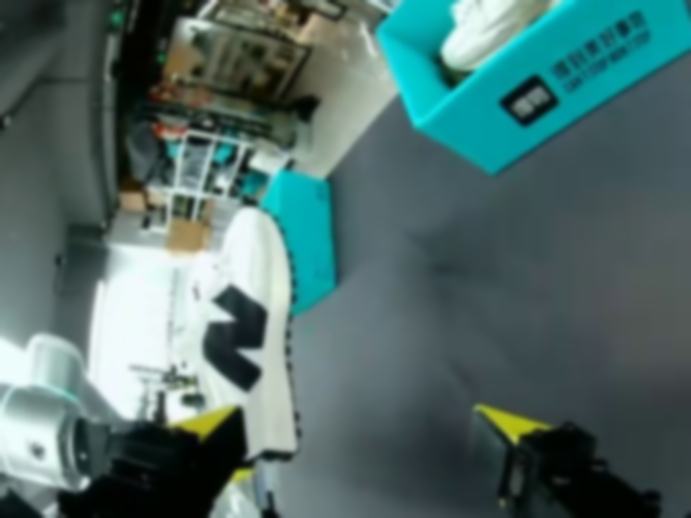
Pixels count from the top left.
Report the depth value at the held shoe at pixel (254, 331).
That's 29.0 centimeters.
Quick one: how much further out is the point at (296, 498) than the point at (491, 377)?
Roughly 39.7 centimeters farther from the camera.
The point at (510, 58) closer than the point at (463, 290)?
Yes.
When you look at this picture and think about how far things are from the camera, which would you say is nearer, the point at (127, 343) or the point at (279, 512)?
The nearer one is the point at (279, 512).
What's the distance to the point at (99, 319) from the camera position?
I'd estimate 364.1 centimeters.
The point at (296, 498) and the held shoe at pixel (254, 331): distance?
roughly 75.6 centimeters
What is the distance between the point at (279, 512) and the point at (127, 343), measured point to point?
Roughly 411.1 centimeters in a straight line.
